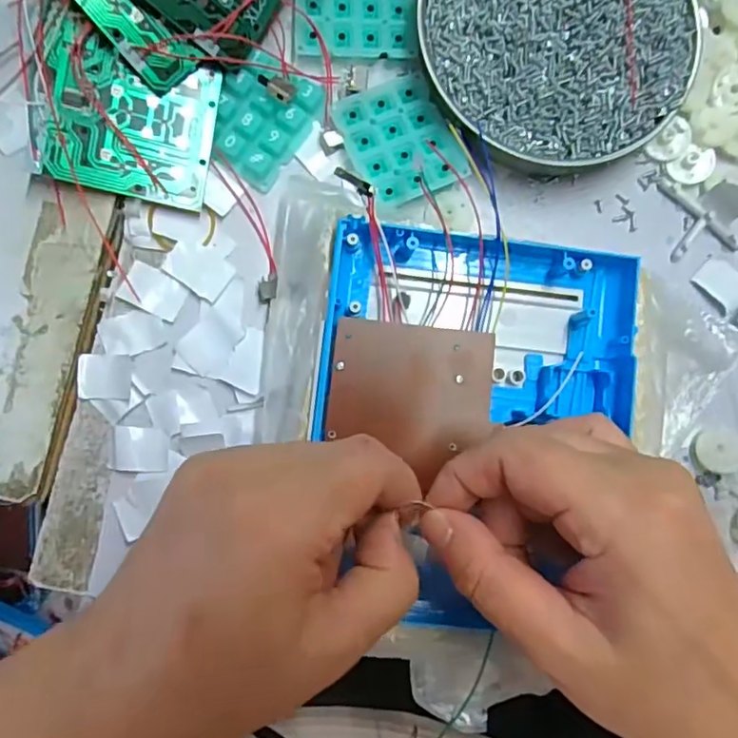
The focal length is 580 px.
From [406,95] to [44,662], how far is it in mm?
275

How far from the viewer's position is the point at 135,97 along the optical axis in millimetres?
261

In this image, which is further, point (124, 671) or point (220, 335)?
point (220, 335)

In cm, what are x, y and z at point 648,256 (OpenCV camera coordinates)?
(14.4, -5.8, 29.9)

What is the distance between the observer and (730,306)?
296 mm

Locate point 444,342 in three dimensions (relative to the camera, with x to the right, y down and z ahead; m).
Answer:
(0.032, -0.011, 0.244)

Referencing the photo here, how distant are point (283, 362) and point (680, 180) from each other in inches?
8.85

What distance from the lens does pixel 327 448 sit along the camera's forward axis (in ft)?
0.572

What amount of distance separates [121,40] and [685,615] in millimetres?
300

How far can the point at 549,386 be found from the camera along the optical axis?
0.257 metres

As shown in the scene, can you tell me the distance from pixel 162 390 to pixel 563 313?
0.616 feet

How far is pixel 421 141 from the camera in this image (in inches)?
11.17

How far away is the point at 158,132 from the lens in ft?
0.870

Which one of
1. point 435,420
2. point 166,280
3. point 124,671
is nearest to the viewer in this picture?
point 124,671

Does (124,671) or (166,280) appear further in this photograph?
(166,280)

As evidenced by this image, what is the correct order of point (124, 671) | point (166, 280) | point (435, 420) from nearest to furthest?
point (124, 671), point (435, 420), point (166, 280)

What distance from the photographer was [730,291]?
0.297 m

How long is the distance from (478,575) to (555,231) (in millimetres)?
188

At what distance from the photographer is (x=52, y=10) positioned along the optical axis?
24.7cm

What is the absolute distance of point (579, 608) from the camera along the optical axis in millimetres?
172

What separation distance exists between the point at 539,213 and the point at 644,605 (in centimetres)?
20.1

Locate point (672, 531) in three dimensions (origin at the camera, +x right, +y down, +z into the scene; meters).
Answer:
(0.084, 0.045, 0.159)

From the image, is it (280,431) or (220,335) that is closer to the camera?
(280,431)
